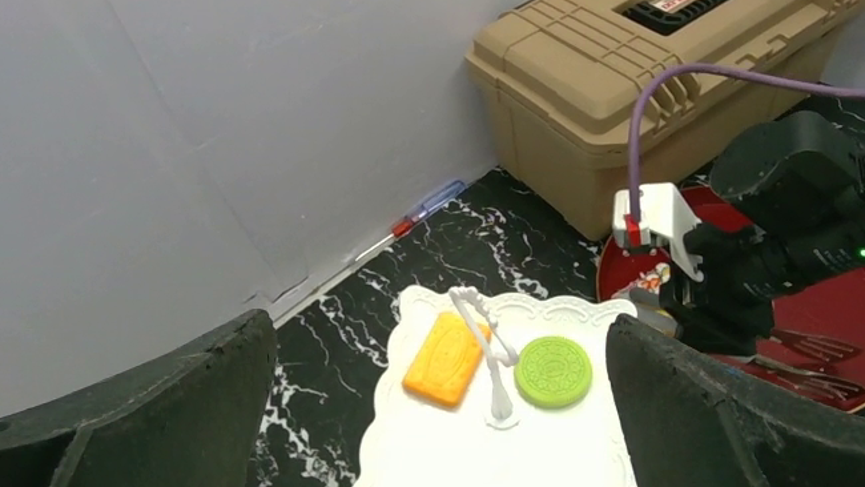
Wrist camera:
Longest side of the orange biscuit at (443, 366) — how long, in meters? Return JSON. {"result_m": 0.052}
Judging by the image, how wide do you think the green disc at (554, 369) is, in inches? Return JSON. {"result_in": 1.7}
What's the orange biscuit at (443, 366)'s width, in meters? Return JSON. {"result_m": 0.035}
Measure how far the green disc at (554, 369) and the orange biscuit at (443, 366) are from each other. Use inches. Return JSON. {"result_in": 2.5}
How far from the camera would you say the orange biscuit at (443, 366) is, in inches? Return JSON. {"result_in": 13.4}
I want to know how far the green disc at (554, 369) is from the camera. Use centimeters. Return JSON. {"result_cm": 32.9}
